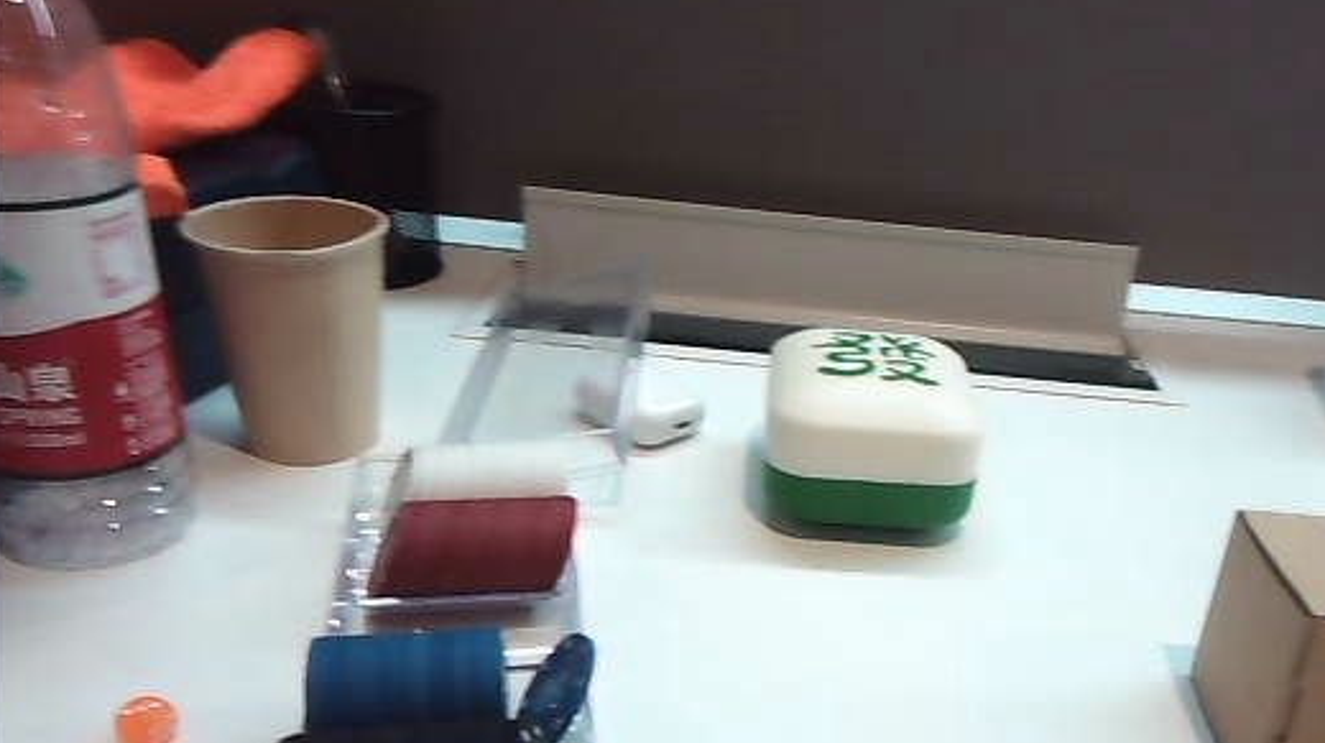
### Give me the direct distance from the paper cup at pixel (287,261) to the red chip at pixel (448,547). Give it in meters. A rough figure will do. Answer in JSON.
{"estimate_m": 0.14}

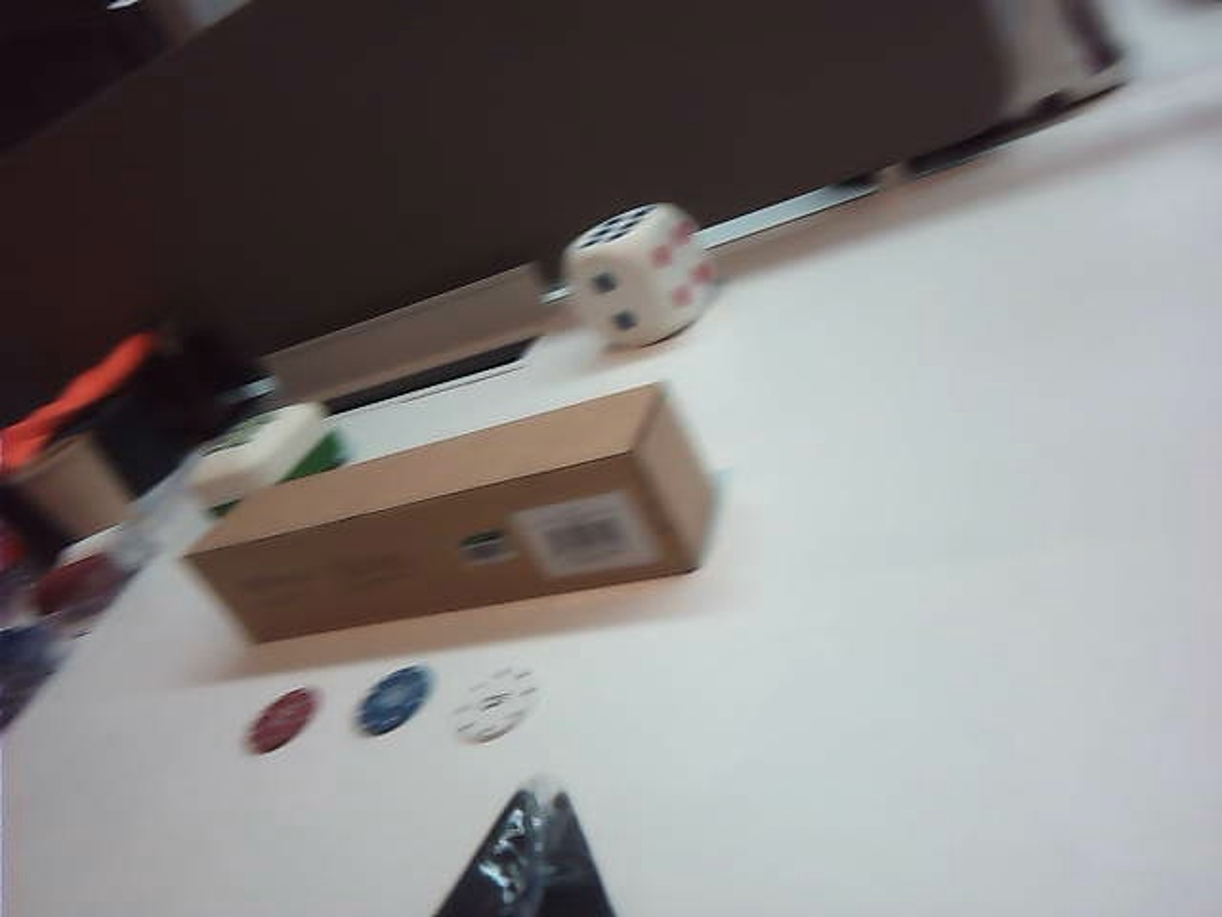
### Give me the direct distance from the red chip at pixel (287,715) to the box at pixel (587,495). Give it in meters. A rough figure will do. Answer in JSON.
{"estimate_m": 0.19}

